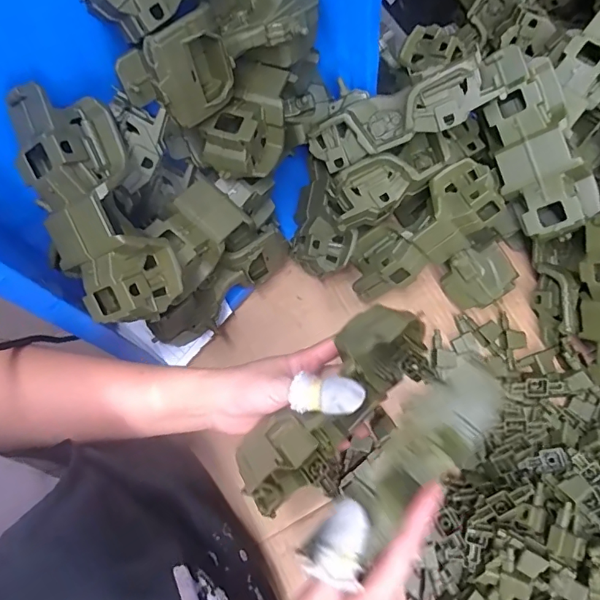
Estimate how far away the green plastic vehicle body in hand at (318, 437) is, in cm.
35.7
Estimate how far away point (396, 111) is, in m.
0.430
